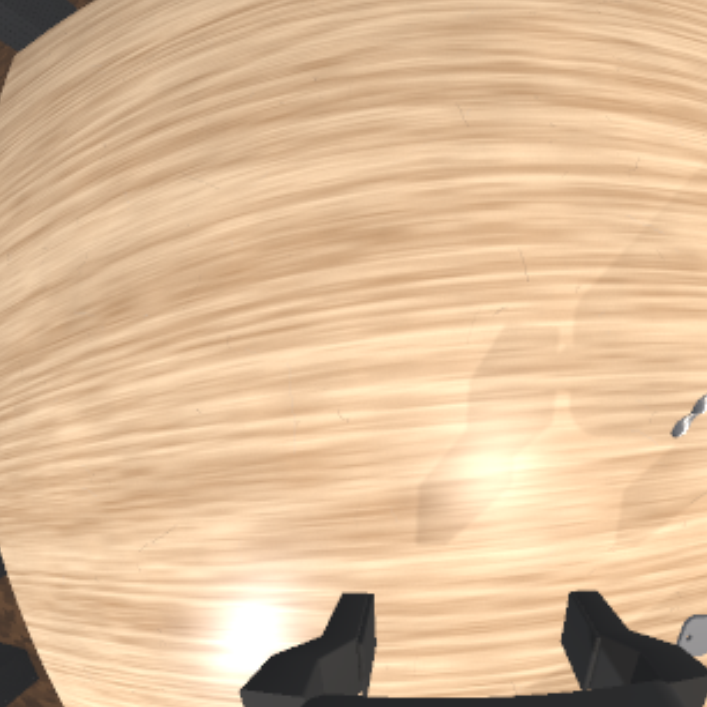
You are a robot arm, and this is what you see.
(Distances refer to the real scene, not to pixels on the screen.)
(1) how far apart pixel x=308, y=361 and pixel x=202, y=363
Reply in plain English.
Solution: 5.0 centimeters
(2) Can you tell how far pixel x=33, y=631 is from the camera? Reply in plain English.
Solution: I'd say 21.2 centimeters.
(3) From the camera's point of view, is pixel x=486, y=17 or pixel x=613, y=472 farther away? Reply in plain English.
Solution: Pixel x=486, y=17 is the farther one.
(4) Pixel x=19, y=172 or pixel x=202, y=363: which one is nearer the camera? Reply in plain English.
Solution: It looks like pixel x=202, y=363 is nearer.
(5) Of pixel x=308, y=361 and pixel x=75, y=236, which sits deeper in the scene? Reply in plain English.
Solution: It would be pixel x=75, y=236.
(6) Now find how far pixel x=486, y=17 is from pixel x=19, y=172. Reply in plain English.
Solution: It's about 28.9 centimeters.
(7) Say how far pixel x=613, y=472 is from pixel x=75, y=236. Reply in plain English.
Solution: My estimate is 29.3 centimeters.
